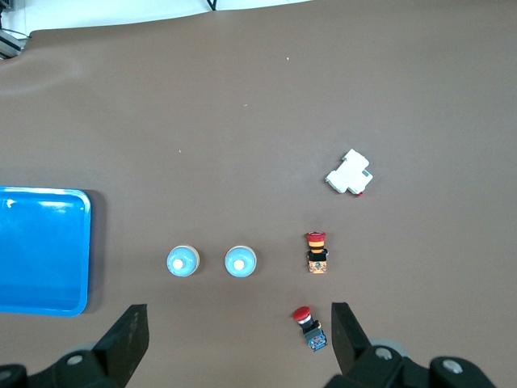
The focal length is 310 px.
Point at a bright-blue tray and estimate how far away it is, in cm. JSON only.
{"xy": [44, 221], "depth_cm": 67.0}
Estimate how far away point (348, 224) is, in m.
0.62
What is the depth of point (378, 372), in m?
0.10
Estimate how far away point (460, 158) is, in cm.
60.8
